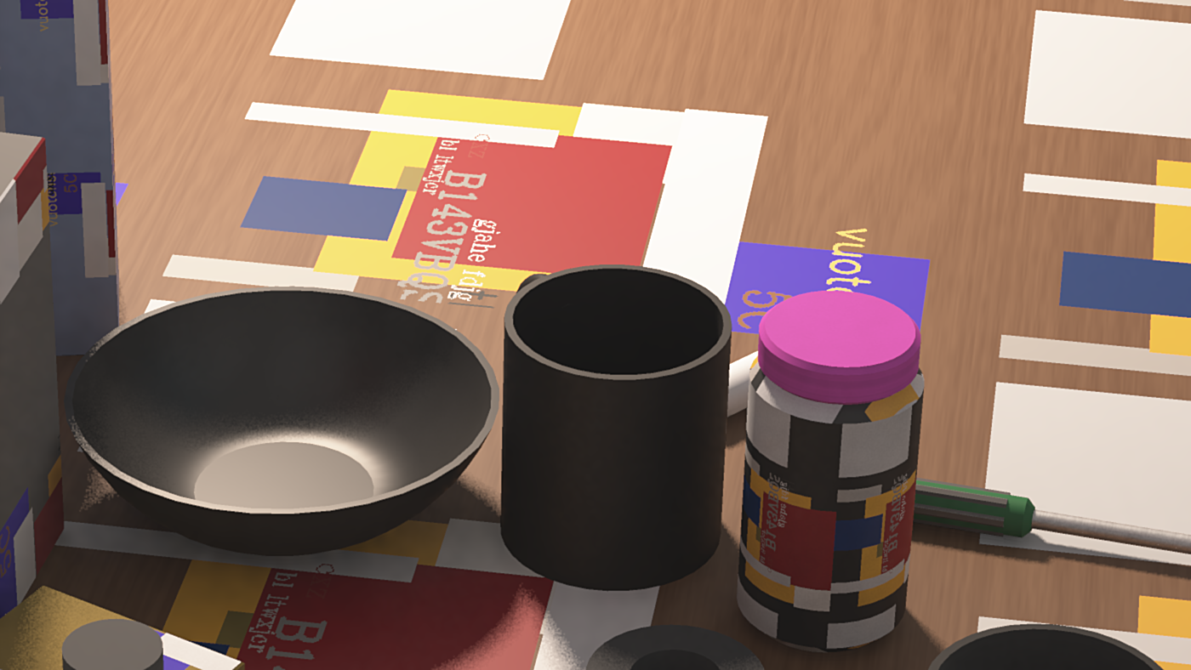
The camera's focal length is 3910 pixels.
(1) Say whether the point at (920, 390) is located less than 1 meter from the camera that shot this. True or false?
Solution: false
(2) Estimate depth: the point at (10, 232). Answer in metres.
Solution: 1.33 meters
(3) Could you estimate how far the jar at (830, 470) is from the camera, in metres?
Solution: 1.34 meters
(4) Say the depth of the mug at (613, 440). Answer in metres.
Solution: 1.38 meters
